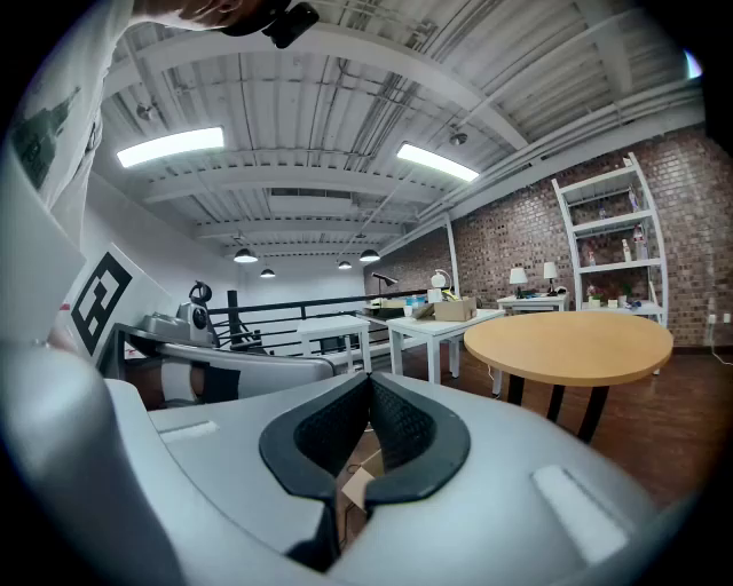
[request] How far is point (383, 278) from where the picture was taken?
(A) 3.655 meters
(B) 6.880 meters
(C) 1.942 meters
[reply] C
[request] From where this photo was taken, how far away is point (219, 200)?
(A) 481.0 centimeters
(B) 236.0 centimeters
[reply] B
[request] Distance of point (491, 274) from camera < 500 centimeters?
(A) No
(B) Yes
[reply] B
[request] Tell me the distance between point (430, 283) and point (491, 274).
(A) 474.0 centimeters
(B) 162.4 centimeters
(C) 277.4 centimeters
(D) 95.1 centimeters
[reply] B
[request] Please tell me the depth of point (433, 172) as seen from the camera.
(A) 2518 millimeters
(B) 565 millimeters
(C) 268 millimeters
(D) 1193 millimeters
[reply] A
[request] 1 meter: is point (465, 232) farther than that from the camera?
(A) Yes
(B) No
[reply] A
